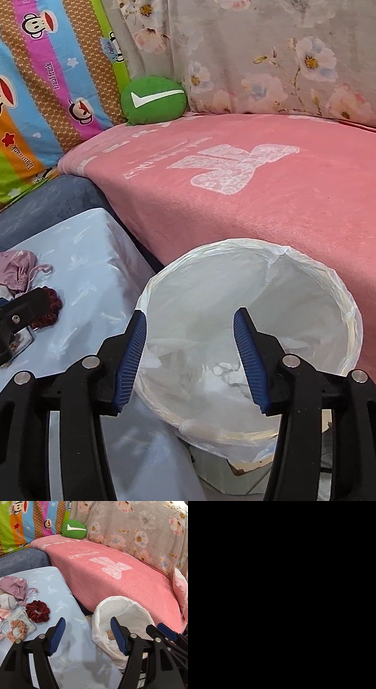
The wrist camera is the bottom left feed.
camera to the peach scrunchie near [18, 631] distance pls
=> Around 0.163 meters
How much deeper does the green round cushion near [73, 529] sit in the image than the pink blanket near [115, 581]?
=> Around 0.518 meters
Please tell me the depth of the dark red scrunchie near [38, 613] as seen from the camera.
=> Around 0.218 meters
Which is farther out, the light blue cushion near [63, 590] or the floral cover near [144, 529]?
=> The floral cover
Next, the distance between the green round cushion near [73, 529] and the dark red scrunchie near [38, 613].
=> Around 1.133 meters
Of pixel [99, 595] and pixel [154, 542], which sits deeper in the scene?
=> Pixel [154, 542]
Camera-to-mauve drawstring pouch near [12, 586] range?
=> Around 0.233 meters
hey which is further back, pixel [50, 563] or the white plastic bag near [124, 602]
=> Pixel [50, 563]
